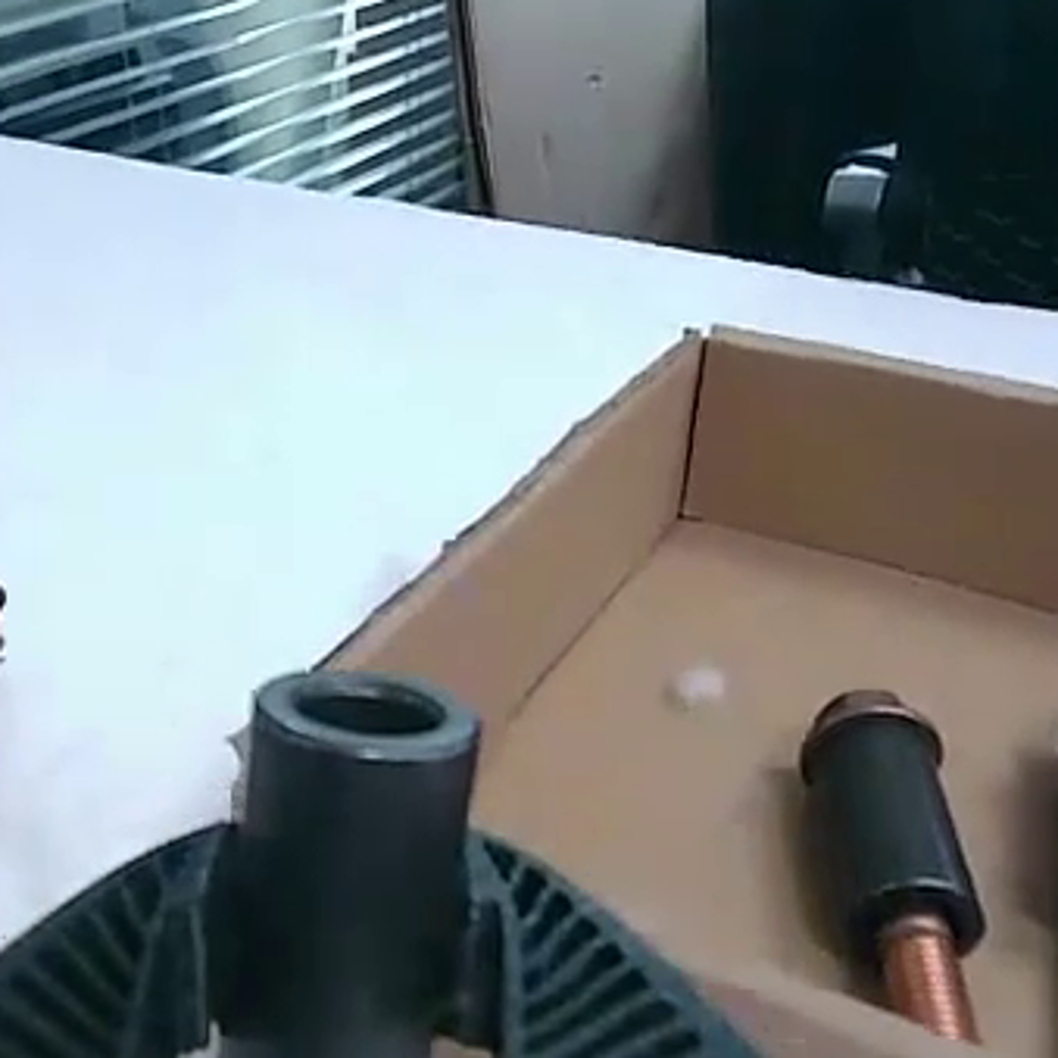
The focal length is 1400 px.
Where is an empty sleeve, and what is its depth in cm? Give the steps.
Location: (347, 809)
Edges: (213, 895), (467, 918)
Apparent size = √((467 − 213)² + (918 − 895)²) = 255 px
Physical size ≈ 2.2 cm
Depth = focal length × physical size / apparent size = 1400 × 2.2 / 255 = 12.1 cm
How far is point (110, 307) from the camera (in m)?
0.430
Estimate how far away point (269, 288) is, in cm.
43.7
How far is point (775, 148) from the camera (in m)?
1.205
